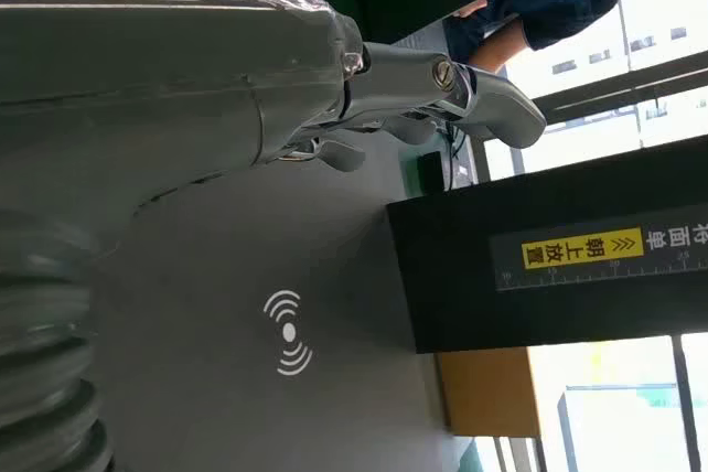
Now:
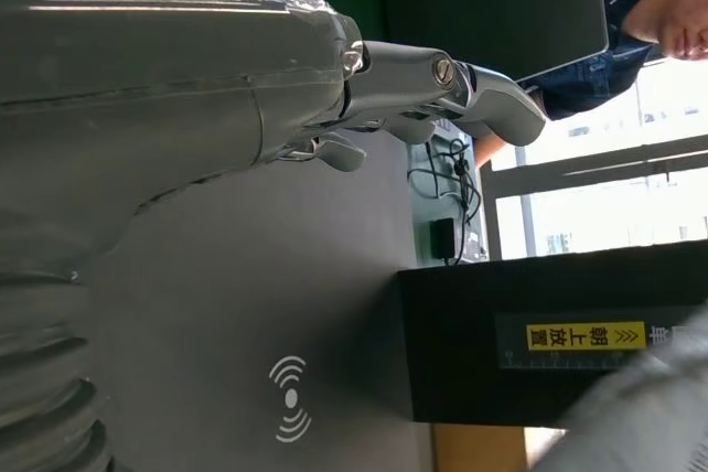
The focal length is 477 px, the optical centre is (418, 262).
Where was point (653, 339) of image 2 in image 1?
[650, 244]
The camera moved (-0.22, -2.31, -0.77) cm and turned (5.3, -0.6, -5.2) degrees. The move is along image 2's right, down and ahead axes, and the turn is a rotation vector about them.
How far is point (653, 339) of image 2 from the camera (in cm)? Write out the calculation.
In image 1: (650, 244)
Lens distortion: small
Without the rotation = (650, 244) rotated by (-5.3, 0.6, 5.2) degrees = (656, 310)
Disparity in y = 310 - 339 = -29 px
Pixels from centre = 310 - 262 = 48 px
Depth = (focal length * move down - pixels from centre * move ahead) / disparity = (477 * (-2.31) - 48 * (-0.77)) / (-29) = (-1101.87 - (-36.96)) / (-29) = -1064.91 / (-29) = 36.7 cm
